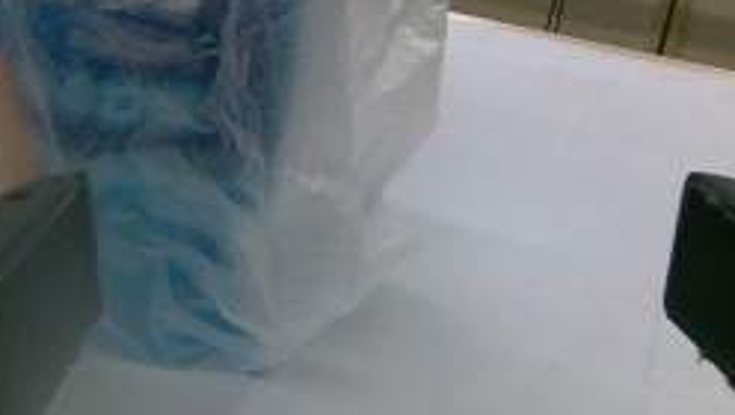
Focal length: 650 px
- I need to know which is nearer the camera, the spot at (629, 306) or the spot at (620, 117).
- Weighing the spot at (629, 306) against the spot at (620, 117) for camera distance, the nearer is the spot at (629, 306).
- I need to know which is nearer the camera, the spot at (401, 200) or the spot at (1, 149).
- Weighing the spot at (401, 200) against the spot at (1, 149) for camera distance, the nearer is the spot at (1, 149).
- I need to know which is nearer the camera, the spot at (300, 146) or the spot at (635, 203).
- Weighing the spot at (300, 146) against the spot at (635, 203) for camera distance, the nearer is the spot at (300, 146).
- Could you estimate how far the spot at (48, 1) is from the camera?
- Relative to the camera, the spot at (48, 1) sits at a depth of 15.7 cm.
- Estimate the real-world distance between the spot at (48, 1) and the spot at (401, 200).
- The distance separating the spot at (48, 1) and the spot at (401, 200) is roughly 19.7 cm.
